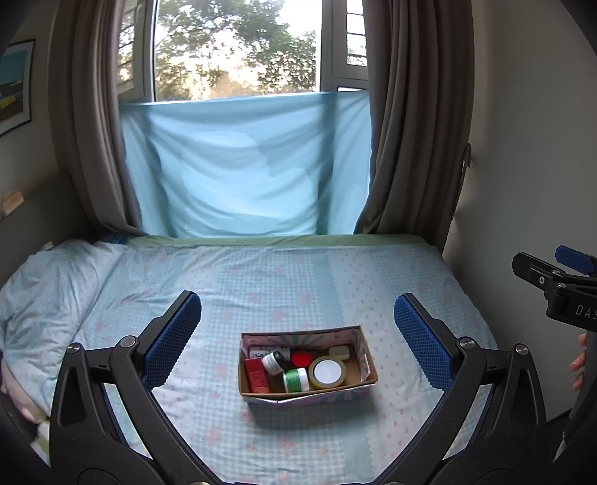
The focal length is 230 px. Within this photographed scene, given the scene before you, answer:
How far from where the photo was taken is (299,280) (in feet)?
2.70

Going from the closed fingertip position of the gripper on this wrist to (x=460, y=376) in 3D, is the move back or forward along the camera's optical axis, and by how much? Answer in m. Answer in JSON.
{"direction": "back", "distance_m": 0.081}

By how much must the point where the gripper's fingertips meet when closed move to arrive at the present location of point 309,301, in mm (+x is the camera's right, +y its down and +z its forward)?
(37, 210, 611)

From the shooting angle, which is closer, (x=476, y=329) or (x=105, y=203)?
(x=476, y=329)

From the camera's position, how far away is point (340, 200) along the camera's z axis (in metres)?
1.21

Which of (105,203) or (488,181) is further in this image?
(105,203)

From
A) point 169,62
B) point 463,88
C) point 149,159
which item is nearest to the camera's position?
point 463,88

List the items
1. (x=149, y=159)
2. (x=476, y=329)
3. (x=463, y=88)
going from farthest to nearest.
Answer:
(x=149, y=159) → (x=463, y=88) → (x=476, y=329)

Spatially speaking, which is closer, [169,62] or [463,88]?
[463,88]

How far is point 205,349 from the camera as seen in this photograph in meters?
0.57

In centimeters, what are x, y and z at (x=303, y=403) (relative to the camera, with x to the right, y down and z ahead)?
(1.2, 42.6, 44.0)

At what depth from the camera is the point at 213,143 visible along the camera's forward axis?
1.00 meters

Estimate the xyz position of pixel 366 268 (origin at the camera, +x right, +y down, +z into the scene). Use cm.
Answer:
(26.5, 15.5, 86.7)

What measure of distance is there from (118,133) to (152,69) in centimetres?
36.8

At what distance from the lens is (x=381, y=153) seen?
0.86 meters

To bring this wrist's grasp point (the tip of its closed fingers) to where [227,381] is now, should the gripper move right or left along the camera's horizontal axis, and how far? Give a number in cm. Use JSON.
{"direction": "left", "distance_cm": 19.0}

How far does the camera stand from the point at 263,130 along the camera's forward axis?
3.241ft

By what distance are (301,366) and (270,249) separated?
0.53m

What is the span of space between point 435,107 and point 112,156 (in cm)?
146.9

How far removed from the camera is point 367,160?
1082mm

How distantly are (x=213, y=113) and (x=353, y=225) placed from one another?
0.95 m

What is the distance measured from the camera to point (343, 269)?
867 millimetres

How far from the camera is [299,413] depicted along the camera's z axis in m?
0.43

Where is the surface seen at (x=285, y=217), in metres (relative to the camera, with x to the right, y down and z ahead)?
(-0.071, -0.060, 1.269)

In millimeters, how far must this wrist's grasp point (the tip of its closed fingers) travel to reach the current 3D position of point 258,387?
483

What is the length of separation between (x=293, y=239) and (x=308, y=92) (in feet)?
2.26

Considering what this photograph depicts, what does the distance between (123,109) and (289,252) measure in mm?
1142
